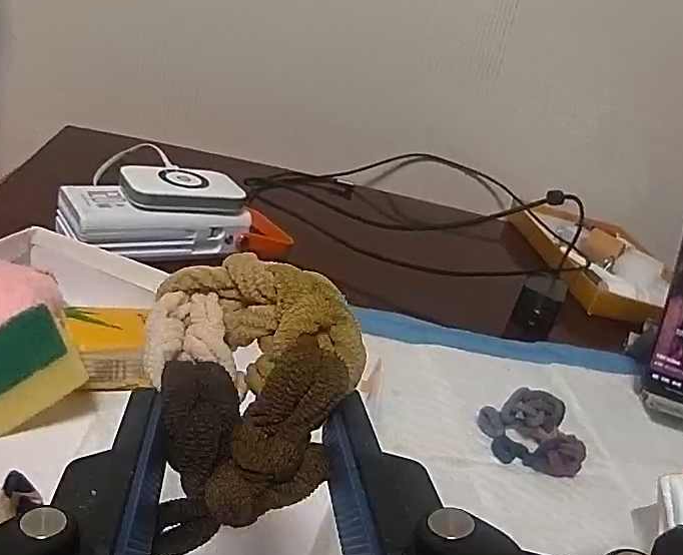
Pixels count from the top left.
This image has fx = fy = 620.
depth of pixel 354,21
Approximately 0.760 m.
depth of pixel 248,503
Approximately 0.115 m.
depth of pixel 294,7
Approximately 0.743 m.
